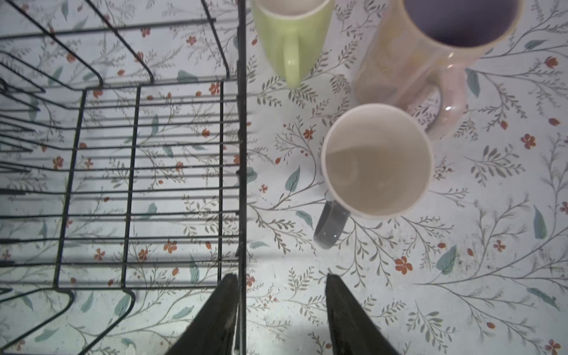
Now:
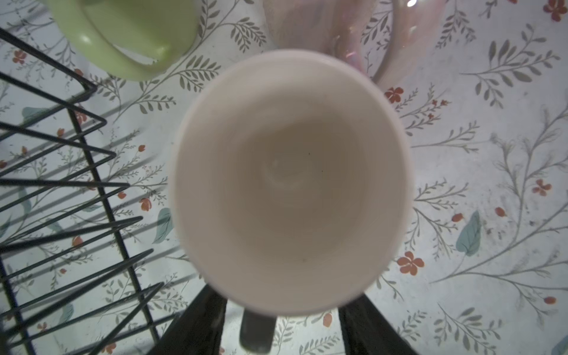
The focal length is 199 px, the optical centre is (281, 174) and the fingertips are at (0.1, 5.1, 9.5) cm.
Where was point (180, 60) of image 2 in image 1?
[295, 82]
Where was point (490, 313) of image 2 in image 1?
[449, 320]
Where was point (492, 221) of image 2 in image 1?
[464, 256]
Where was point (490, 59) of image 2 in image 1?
[484, 155]
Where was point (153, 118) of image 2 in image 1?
[263, 109]
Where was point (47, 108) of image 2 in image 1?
[196, 76]
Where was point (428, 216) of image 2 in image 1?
[423, 237]
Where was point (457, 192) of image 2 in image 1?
[445, 229]
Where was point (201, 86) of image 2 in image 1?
[301, 102]
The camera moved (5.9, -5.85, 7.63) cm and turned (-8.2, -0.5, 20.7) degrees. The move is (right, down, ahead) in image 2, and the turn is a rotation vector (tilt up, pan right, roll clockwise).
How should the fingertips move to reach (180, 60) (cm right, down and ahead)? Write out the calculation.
In image 1: (295, 82)
Lens distortion: small
Corrected for the turn = (295, 82) rotated by (8.2, 0.5, -20.7) degrees = (256, 46)
Shift in x = 256 - 180 = 76 px
Pixels from centre = 256 - 281 = -25 px
Depth = (focal length * move right - pixels from centre * move ahead) / shift = (199 * 5.9 - (-25) * 7.63) / 76 = (1174.1 - (-190.75)) / 76 = 1364.85 / 76 = 18.0 cm
Right of the camera ≈ -9.2 cm
Down from the camera ≈ -9.6 cm
From the fingertips = (right, down, depth) - fingertips = (-9.2, -9.6, 18.0) - (0.1, 5.1, 9.5) = (-9.3, -14.7, 8.5) cm
Between the fingers? no
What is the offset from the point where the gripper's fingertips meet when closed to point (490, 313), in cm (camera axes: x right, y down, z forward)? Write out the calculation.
In image 1: (449, 320)
Lens distortion: small
Corrected for the turn = (449, 320) rotated by (8.2, 0.5, -20.7) degrees = (474, 219)
Shift in y = 219 - 313 = -94 px
Pixels from centre = 219 - 174 = 45 px
Depth = (focal length * move down - pixels from centre * move ahead) / shift = (199 * (-5.85) - 45 * 7.63) / (-94) = (-1164.15 - 343.35) / (-94) = -1507.5 / (-94) = 16.0 cm
Right of the camera ≈ 16.9 cm
Down from the camera ≈ 10.5 cm
From the fingertips = (right, down, depth) - fingertips = (16.9, 10.5, 16.0) - (0.1, 5.1, 9.5) = (16.8, 5.4, 6.5) cm
Between the fingers? no
